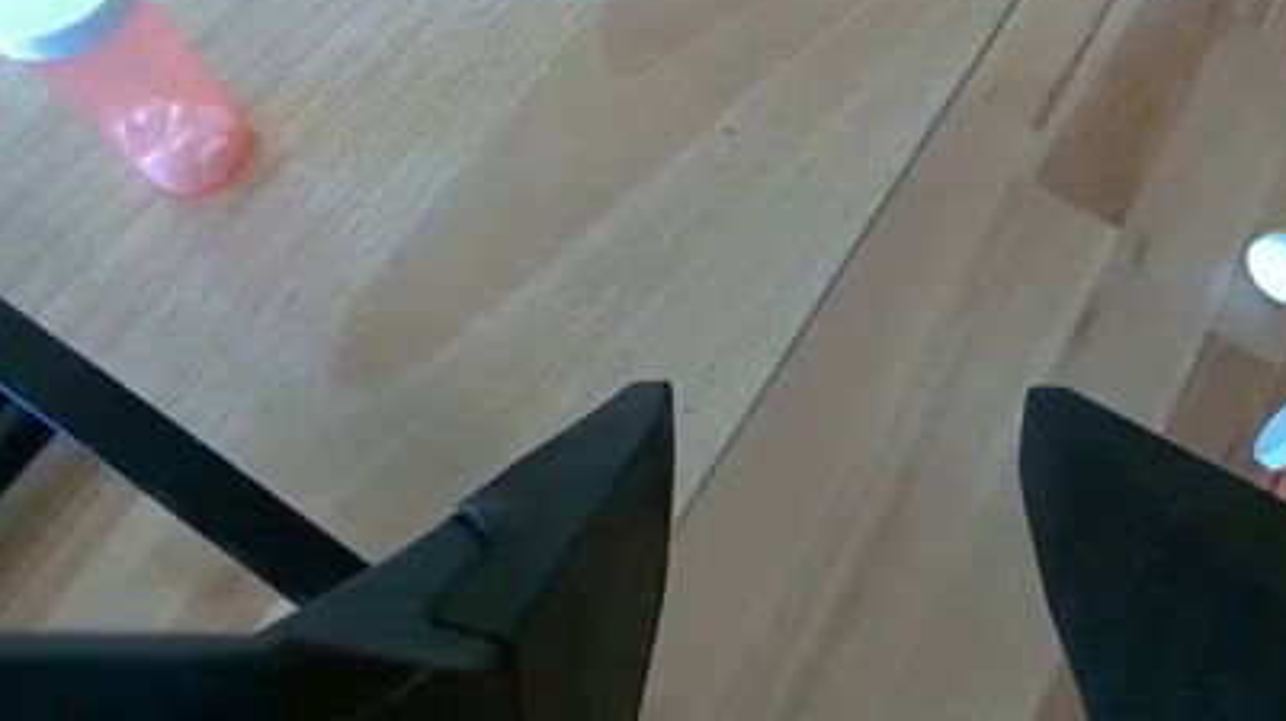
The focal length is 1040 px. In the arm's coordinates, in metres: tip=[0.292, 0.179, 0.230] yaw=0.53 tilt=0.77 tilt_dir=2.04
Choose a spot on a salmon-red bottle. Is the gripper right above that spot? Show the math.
Salmon-red bottle: pixel (78, 40)
Going straight down, the gripper lands at: (764, 629)
Offset right in the image: about -0.119 m
Offset up in the image: about 0.072 m
Image right, in the arm's axes = (cos(yaw), sin(yaw)) = (cos(0.53), sin(0.53)) = (0.863, 0.506)
Image up, in the arm's axes = (-sin(yaw), cos(yaw)) = (-0.506, 0.863)
Move = offset right * image right + offset up * image up = -0.119 * (0.863, 0.506) + 0.072 * (-0.506, 0.863) = (-0.139, 0.002) m
Goal = tip + move = (0.292, 0.179) + (-0.139, 0.002) = (0.153, 0.181) m
Length of the move = sqrt((-0.139)^2 + 0.002^2) = 0.139 m
Lined up (within 0.02 m)? 0.139 >= 0.02, so no
